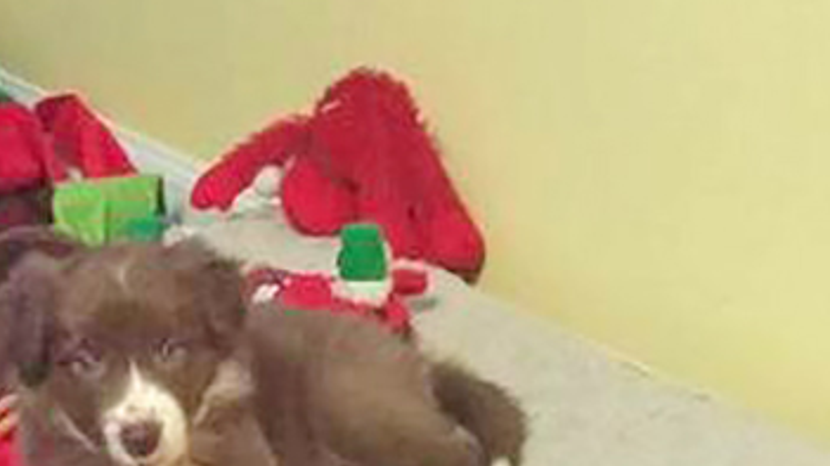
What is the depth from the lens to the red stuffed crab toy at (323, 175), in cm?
214.1
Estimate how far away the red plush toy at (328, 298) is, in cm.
193.3
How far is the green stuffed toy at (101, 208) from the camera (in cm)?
235.2
